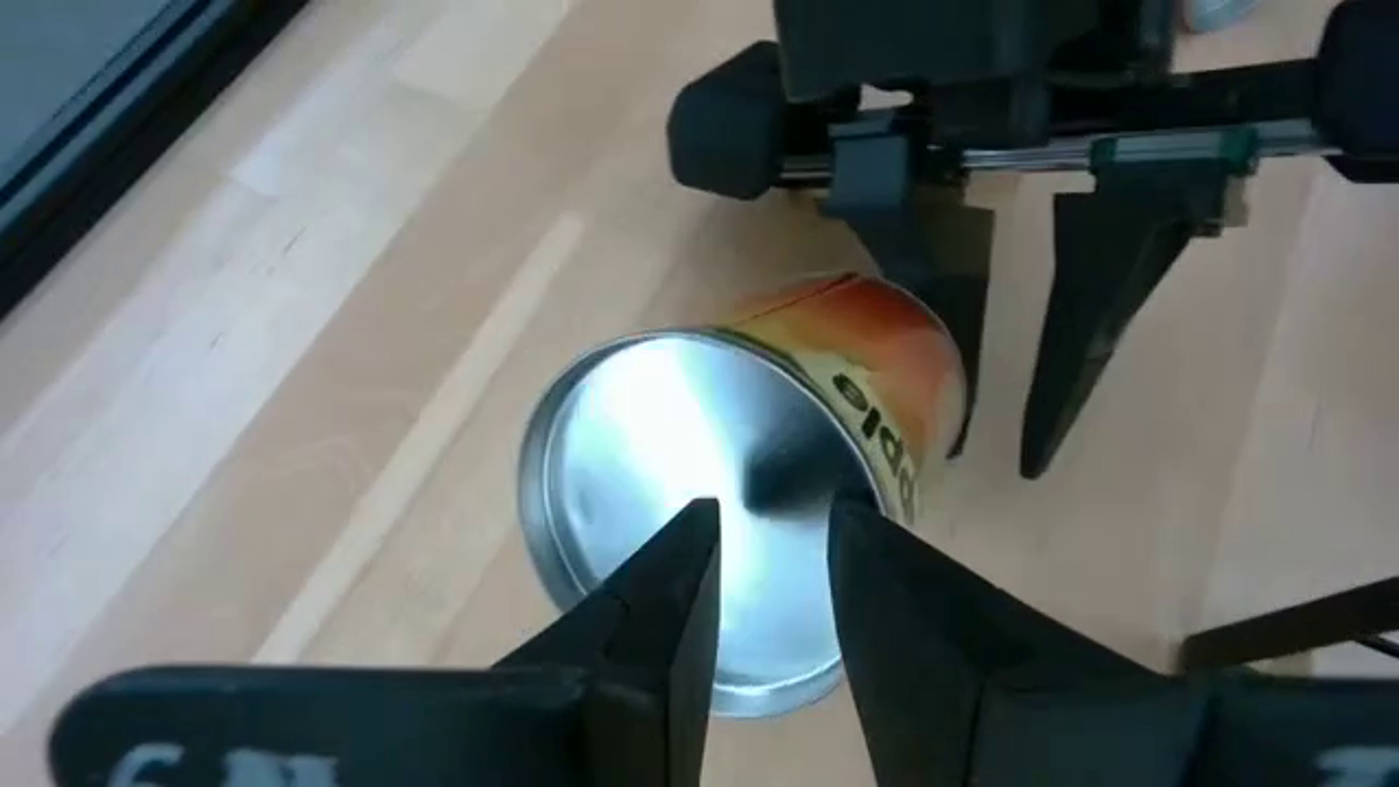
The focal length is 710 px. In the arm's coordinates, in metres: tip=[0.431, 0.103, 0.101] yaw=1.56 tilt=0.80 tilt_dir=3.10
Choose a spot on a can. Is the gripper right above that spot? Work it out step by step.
Can: at (779, 405)
Spot straight below the gripper: (761, 549)
Offset right in the picture ≈ 0.003 m
Offset up in the picture ≈ 0.022 m
Picture right, in the arm's axes = (cos(yaw), sin(yaw)) = (cos(1.56), sin(1.56)) = (0.011, 1.000)
Picture up, in the arm's axes = (-sin(yaw), cos(yaw)) = (-1.000, 0.011)
Move = offset right × picture right + offset up × picture up = 0.003 × (0.011, 1.000) + 0.022 × (-1.000, 0.011) = (-0.022, 0.003) m
Target = tip + move = (0.431, 0.103) + (-0.022, 0.003) = (0.409, 0.106) m
Distance to move = √((-0.022)² + 0.003²) = 0.022 m
Lined up (within 0.02 m)? 0.022 ≥ 0.02, so no
